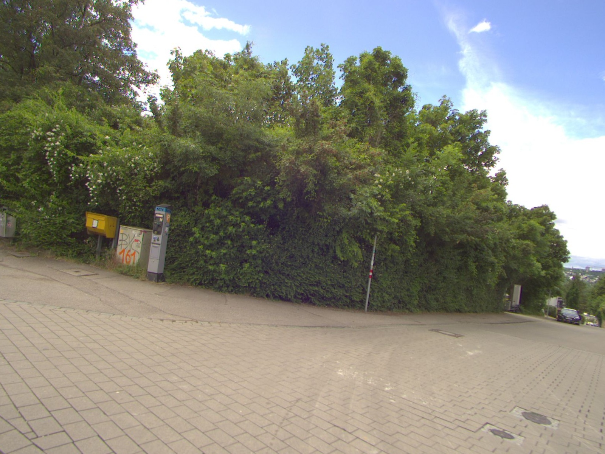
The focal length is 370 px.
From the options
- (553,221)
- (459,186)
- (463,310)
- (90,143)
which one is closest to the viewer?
(90,143)

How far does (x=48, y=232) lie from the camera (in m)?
10.2

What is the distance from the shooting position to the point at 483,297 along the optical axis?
2234cm

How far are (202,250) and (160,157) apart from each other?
2.67 meters

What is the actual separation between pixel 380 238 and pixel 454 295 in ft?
28.7

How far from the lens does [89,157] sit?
10.3 metres

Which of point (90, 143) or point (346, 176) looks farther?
point (90, 143)

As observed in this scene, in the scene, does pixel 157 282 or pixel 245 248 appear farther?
pixel 245 248

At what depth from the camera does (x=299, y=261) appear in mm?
10139

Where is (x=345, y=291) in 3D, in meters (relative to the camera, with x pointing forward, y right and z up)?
(11.38, 1.31, -1.90)

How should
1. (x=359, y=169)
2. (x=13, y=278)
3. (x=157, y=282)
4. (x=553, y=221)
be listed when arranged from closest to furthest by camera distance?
(x=13, y=278), (x=157, y=282), (x=359, y=169), (x=553, y=221)

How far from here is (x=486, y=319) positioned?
64.7 ft

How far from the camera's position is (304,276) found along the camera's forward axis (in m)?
10.3

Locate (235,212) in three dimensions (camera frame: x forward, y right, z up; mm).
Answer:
(9416, -1692, 347)

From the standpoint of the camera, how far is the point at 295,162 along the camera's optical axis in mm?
8233

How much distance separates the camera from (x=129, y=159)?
982 centimetres

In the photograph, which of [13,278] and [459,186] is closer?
[13,278]

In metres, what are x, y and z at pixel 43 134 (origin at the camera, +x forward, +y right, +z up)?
(9.82, -6.88, 2.35)

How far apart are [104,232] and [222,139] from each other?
4.06 metres

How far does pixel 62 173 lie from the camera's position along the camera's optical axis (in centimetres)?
1012

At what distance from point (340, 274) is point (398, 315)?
11.2 ft

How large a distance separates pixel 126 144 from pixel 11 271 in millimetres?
4608

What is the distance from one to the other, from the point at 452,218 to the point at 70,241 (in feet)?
41.7
